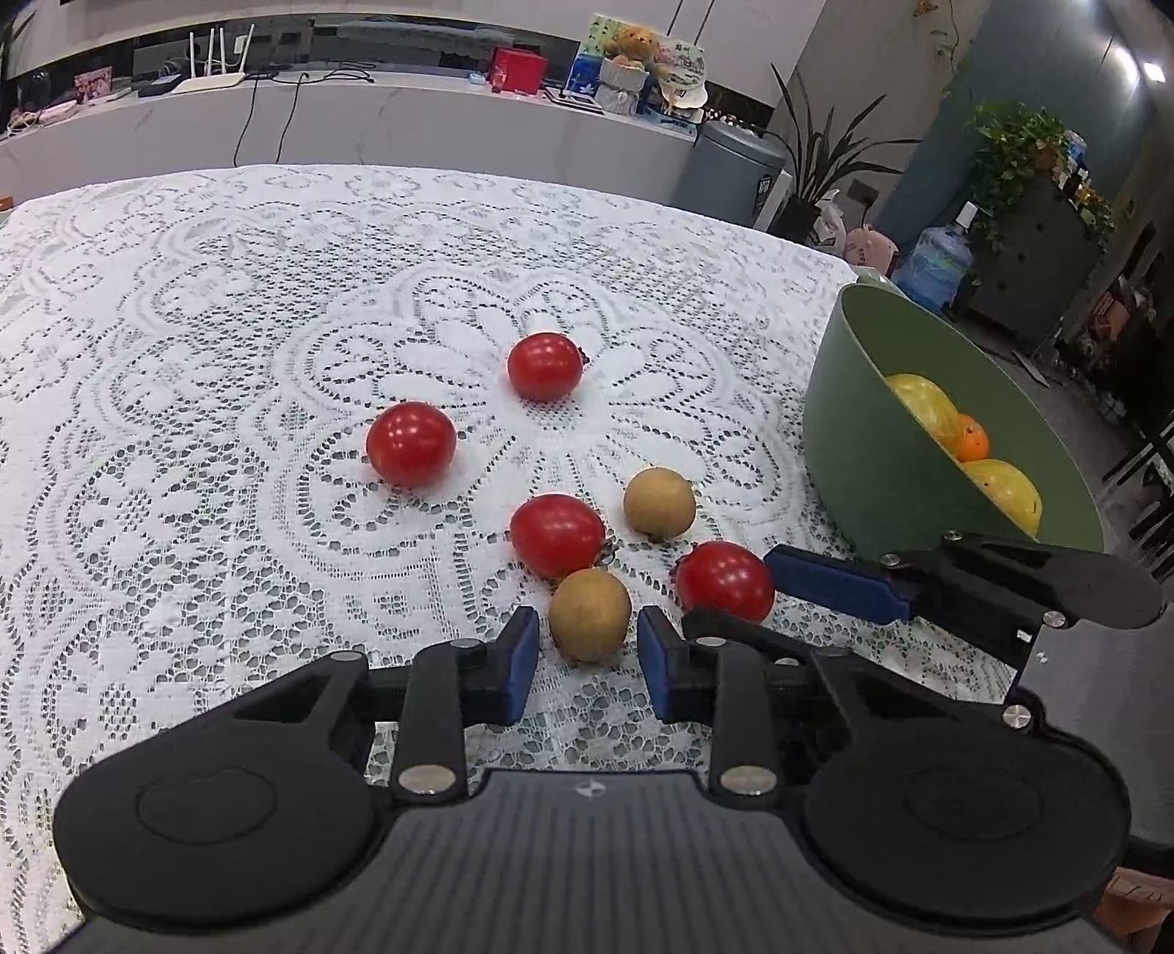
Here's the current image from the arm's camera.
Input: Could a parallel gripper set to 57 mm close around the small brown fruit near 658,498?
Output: Yep
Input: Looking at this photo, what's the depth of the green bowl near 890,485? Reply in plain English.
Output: The estimated depth of the green bowl near 890,485 from the camera is 190 mm.
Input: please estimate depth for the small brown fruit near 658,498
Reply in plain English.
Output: The depth at the small brown fruit near 658,498 is 195 mm.
